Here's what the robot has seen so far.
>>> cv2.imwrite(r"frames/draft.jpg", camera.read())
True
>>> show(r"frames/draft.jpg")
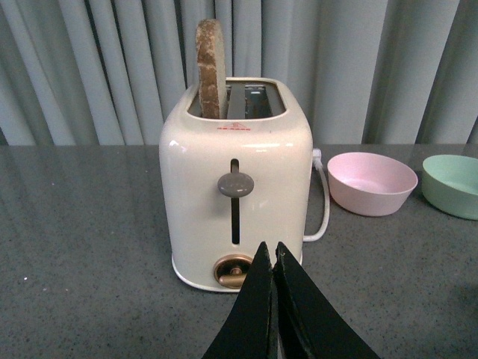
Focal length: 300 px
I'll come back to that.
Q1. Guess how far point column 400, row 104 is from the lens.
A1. 55.7 cm.

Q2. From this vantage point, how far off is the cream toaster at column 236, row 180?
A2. 19.4 cm.

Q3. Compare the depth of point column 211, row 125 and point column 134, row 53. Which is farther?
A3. Point column 134, row 53.

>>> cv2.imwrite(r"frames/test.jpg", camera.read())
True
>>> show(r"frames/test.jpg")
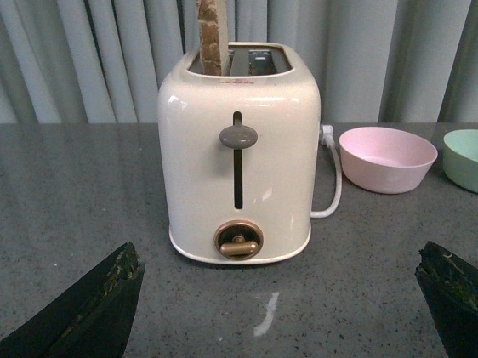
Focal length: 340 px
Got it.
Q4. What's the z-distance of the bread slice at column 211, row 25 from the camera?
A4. 28.1 cm.

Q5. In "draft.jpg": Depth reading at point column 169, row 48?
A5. 49.3 cm.

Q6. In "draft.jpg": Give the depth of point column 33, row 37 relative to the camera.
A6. 49.3 cm.

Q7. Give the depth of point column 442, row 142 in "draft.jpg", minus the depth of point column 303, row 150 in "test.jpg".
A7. 35.8 cm.

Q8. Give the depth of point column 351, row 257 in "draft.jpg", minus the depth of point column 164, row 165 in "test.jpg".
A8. 6.7 cm.

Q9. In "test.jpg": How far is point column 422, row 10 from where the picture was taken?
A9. 52.8 cm.

